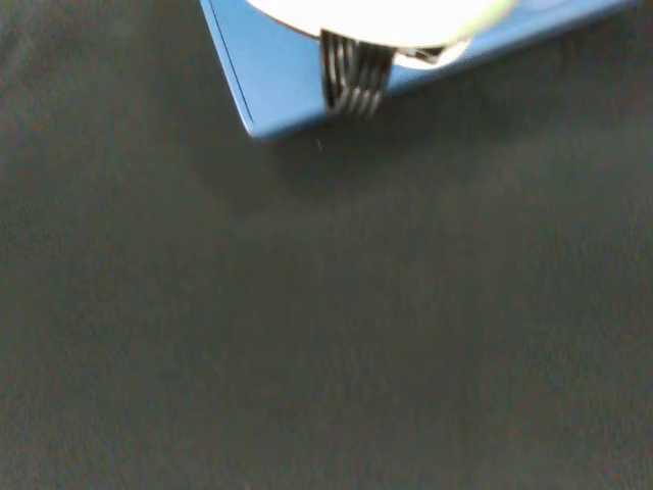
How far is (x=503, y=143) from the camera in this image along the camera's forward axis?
0.243m

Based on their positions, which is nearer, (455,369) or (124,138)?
(455,369)

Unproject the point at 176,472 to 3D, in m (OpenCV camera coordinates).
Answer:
(-0.058, 0.085, 0.237)

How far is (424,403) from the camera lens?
223 millimetres

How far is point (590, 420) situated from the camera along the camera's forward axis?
0.687 feet

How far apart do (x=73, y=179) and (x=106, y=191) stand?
19 millimetres

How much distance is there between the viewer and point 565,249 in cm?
22.7

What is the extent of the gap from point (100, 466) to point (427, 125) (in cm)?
18.6

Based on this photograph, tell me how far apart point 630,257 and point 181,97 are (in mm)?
198

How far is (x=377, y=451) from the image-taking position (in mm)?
222

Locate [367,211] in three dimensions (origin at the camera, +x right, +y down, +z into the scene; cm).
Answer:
(1.5, -1.4, 24.8)

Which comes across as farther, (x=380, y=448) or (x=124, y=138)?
(x=124, y=138)

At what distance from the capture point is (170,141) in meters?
0.280

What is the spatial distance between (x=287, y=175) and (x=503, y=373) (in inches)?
4.58

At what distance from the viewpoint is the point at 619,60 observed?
24.1 centimetres

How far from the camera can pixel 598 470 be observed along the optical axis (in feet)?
0.671

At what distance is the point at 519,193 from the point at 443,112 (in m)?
0.046

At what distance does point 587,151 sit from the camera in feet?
0.770

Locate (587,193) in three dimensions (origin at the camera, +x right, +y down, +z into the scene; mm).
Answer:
(95, -19, 231)

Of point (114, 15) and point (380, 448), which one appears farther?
point (114, 15)

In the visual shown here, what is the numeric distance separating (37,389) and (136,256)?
0.067 m
